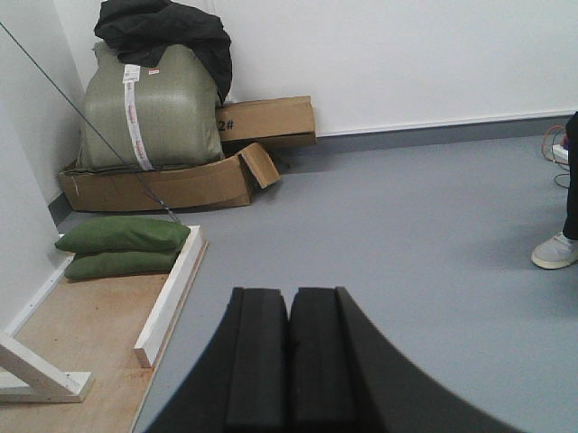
Can you tell how far pixel (84, 364) is from the camera?
a. 2.52 m
b. 1.33 m
Answer:
b
Can you tell how far pixel (205, 23) is from the camera?
a. 4.90 m
b. 2.05 m
c. 3.17 m
d. 7.56 m
Answer:
b
Can you tell how far pixel (524, 163) is from the camera?
a. 2.14 m
b. 14.21 m
c. 7.56 m
d. 4.02 m
Answer:
a
